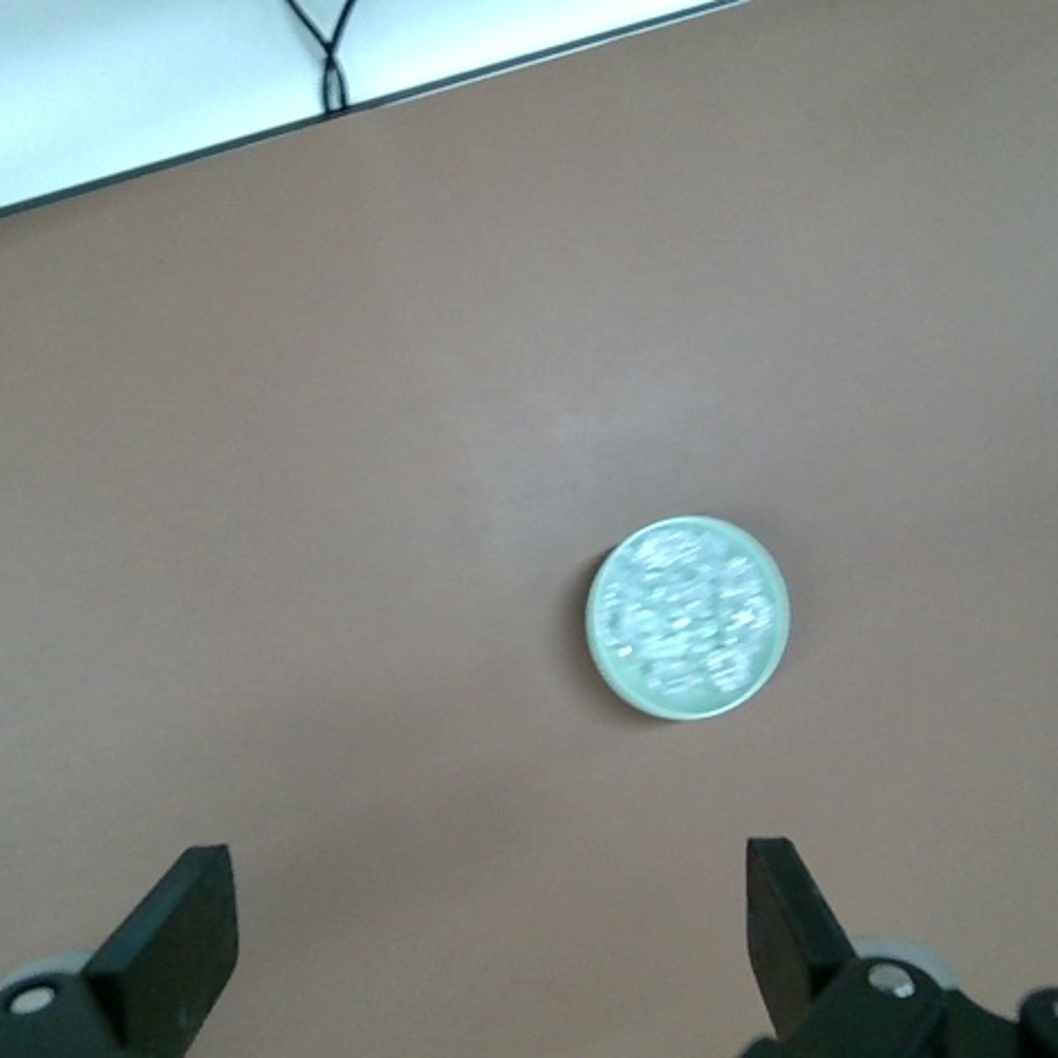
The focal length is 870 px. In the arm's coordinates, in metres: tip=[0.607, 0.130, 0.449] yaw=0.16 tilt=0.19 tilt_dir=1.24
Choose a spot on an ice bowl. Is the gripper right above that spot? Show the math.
Ice bowl: at (691, 619)
Where the gripper would land: (471, 661)
Offset right in the image ≈ 0.150 m
Offset up in the image ≈ 0.027 m
Image right, in the arm's axes = (cos(yaw), sin(yaw)) = (cos(0.16), sin(0.16)) = (0.987, 0.159)
Image up, in the arm's axes = (-sin(yaw), cos(yaw)) = (-0.159, 0.987)
Move = offset right · image right + offset up · image up = 0.150 · (0.987, 0.159) + 0.027 · (-0.159, 0.987) = (0.144, 0.050) m
Goal = tip + move = (0.607, 0.130) + (0.144, 0.050) = (0.751, 0.180) m
Length of the move = √(0.144² + 0.050²) = 0.152 m
Lined up (within 0.02 m)? 0.152 ≥ 0.02, so no
